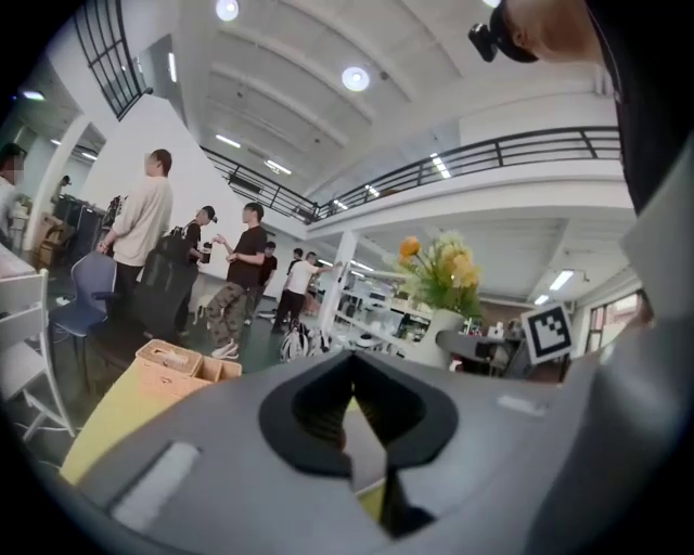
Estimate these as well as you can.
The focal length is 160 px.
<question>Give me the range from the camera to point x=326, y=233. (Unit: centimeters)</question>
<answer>440.1 centimeters</answer>
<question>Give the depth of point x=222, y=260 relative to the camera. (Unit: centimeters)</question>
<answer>269.1 centimeters</answer>
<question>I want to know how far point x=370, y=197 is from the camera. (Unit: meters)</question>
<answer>3.971 meters</answer>
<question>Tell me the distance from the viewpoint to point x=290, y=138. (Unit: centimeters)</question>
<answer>480.0 centimeters</answer>
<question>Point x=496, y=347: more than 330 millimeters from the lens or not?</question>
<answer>no</answer>
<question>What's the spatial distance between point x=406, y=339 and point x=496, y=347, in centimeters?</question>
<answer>238.5 centimeters</answer>
